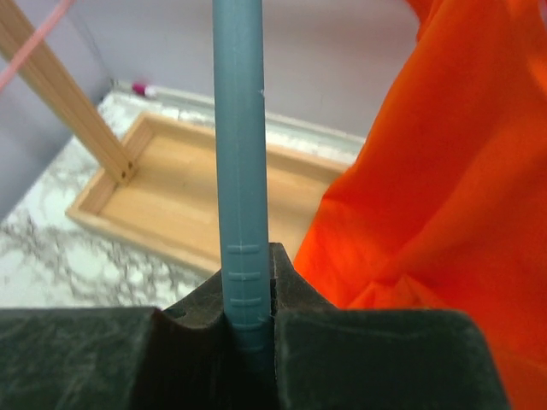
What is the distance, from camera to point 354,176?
0.46 metres

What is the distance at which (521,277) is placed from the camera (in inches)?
9.14

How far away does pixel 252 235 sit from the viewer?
0.202 ft

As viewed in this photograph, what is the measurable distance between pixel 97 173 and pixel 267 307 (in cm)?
58.6

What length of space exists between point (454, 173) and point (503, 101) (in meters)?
0.10

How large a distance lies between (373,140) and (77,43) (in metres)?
0.66

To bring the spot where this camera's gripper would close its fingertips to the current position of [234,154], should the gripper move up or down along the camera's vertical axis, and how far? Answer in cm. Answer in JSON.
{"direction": "up", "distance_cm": 2.7}

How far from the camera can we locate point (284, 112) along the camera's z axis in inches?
26.29

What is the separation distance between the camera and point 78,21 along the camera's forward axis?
2.182 ft

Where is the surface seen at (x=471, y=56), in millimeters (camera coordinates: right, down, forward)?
(144, -110, 244)

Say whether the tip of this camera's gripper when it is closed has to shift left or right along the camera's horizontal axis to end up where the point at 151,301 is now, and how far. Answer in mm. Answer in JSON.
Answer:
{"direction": "left", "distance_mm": 182}

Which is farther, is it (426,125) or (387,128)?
(387,128)

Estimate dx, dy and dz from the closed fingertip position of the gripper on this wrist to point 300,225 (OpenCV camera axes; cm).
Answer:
(4.8, 1.2, 40.2)

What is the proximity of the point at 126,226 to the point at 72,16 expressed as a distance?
1.453ft

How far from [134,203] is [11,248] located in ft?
0.73

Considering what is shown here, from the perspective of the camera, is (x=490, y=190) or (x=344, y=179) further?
(x=344, y=179)

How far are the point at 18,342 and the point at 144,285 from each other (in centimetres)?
53.6

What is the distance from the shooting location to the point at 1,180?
2.026 ft

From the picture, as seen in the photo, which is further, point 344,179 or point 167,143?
point 167,143

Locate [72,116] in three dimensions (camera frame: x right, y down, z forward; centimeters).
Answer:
(-28.1, -12.5, 46.2)

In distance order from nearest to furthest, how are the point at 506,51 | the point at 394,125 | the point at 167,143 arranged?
1. the point at 506,51
2. the point at 394,125
3. the point at 167,143

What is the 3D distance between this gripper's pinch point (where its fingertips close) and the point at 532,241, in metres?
0.19

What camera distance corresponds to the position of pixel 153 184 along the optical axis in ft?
2.00

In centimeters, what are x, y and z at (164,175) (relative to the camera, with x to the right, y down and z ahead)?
(-20.3, -5.7, 61.7)

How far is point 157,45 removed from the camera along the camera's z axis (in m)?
0.65

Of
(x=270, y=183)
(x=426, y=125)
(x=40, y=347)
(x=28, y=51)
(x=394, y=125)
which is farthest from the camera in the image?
(x=270, y=183)

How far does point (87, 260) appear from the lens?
553 mm
